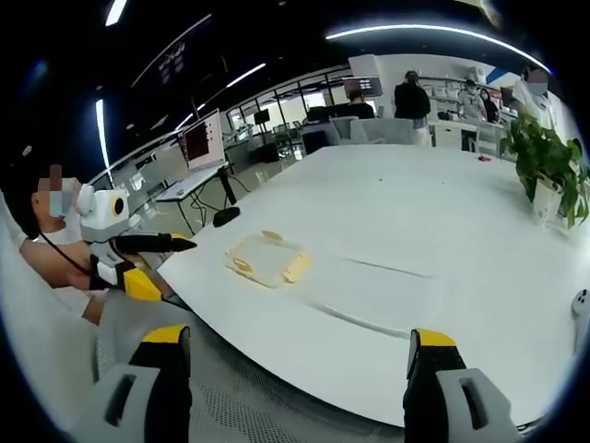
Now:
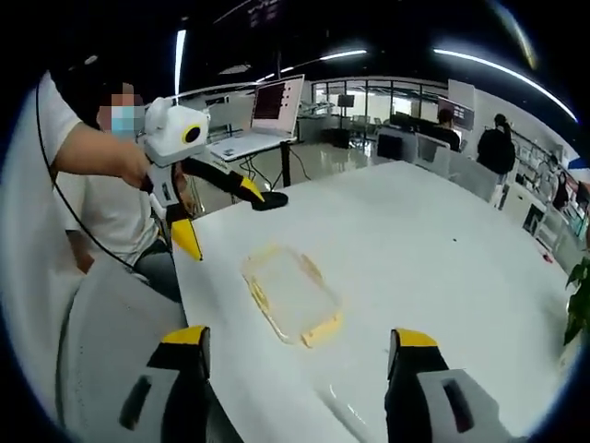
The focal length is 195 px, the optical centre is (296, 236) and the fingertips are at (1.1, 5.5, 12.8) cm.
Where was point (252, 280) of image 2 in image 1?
[234, 261]
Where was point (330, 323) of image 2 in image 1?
[300, 259]
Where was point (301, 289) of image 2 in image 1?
[271, 252]
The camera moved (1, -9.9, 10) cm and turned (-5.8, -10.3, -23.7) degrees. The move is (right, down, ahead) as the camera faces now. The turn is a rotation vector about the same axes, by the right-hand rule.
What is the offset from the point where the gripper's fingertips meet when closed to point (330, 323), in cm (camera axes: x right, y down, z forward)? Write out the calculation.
Match in image 1: (300, 259)
Lens distortion: too large to triangulate
Depth by eye ~ 25.6 cm
Right of the camera ~ 5.0 cm
Down from the camera ~ 12.4 cm
From the fingertips = (right, down, depth) - fingertips = (5.0, 12.4, 25.6) - (1.1, 5.5, 12.8) = (3.9, 6.9, 12.8) cm
Between the fingers? no
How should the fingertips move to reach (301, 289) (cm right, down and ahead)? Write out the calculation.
Match in image 1: (271, 252)
Lens distortion: small
Without the rotation = (271, 252) rotated by (5.8, 10.3, 23.7) degrees = (305, 229)
Disparity in y = 229 - 289 = -60 px
Pixels from centre = 229 - 236 = -7 px
Depth = (focal length * move down - pixels from centre * move ahead) / disparity = (195 * (-9.9) - (-7) * 10) / (-60) = (-1930.5 - (-70)) / (-60) = -1860.5 / (-60) = 31.0 cm
Right of the camera ~ 0.9 cm
Down from the camera ~ 8.7 cm
From the fingertips = (right, down, depth) - fingertips = (0.9, 8.7, 31.0) - (1.1, 5.5, 12.8) = (-0.2, 3.2, 18.2) cm
Between the fingers? no
